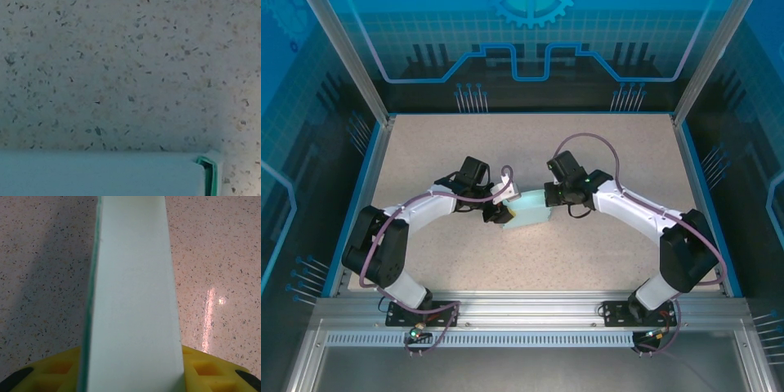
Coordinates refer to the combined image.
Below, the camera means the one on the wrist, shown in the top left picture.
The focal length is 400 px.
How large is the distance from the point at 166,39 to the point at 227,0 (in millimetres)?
39

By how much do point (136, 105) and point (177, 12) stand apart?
0.057m

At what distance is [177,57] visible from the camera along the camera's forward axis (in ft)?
0.710

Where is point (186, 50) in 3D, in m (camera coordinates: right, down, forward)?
(0.031, -0.026, 0.215)

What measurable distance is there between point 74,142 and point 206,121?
0.078m

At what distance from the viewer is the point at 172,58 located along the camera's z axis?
21.7cm

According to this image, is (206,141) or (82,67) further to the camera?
(82,67)

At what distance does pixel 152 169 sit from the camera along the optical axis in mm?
105

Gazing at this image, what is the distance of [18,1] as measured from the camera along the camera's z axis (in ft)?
0.833

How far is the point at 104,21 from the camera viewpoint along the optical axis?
0.764 feet

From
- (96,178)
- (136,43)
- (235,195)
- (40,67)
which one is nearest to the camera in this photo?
(96,178)

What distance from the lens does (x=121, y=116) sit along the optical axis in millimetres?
226

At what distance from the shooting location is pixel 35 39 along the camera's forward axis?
0.814ft

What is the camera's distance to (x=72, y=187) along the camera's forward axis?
97 millimetres

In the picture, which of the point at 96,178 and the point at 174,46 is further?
the point at 174,46

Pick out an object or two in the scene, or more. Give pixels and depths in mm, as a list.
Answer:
- box (39,190): 98 mm

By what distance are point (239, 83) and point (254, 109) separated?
16 mm

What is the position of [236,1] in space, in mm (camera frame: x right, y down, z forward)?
(57, -52, 206)
